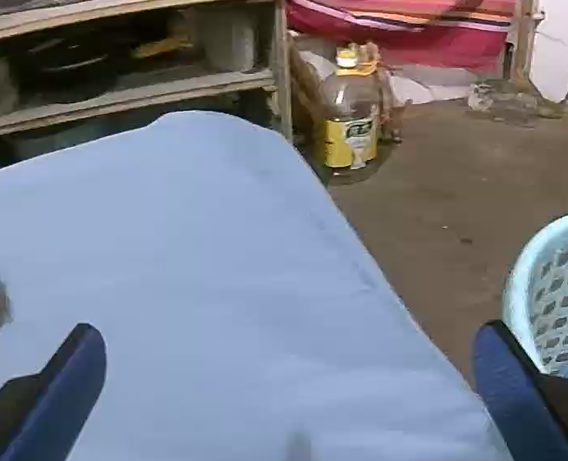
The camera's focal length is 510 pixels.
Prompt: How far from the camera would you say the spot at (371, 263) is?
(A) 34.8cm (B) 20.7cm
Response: (A)

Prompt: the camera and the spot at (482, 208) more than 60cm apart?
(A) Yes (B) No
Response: (A)

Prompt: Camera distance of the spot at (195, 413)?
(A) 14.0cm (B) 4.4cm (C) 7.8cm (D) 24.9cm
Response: (D)

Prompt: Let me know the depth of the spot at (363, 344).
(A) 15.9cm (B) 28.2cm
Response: (B)

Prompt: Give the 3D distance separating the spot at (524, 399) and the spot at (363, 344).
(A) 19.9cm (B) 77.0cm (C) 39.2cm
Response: (A)

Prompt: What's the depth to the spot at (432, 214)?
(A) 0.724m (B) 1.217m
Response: (B)

